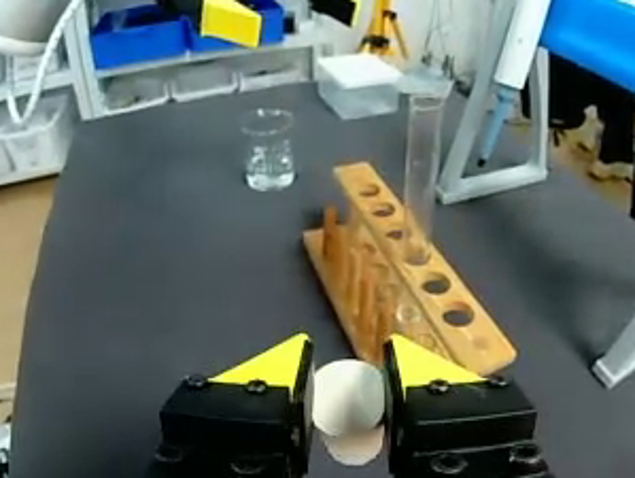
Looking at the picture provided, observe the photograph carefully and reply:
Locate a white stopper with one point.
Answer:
(347,411)

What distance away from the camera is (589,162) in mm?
2005

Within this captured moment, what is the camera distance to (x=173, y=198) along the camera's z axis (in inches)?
21.06

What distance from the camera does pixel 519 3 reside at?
338 millimetres

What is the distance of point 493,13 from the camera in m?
2.39

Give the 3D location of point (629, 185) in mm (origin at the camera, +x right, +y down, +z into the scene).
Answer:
(1561, -221, 1848)

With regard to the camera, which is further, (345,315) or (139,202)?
(139,202)

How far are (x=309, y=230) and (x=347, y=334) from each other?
0.15 meters

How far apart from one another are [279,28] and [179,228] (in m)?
1.56

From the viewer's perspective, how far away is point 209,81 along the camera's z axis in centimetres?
206.6

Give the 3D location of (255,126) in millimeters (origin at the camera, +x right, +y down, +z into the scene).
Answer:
(-75, -134, 524)

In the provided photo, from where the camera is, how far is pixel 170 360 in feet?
1.17

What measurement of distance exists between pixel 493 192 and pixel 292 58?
203.6 centimetres

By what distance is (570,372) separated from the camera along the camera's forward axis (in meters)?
0.32

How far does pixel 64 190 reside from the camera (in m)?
0.55

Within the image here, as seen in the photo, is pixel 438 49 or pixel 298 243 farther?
pixel 438 49

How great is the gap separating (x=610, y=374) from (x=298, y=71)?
91.83 inches

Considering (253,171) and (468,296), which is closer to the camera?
(468,296)
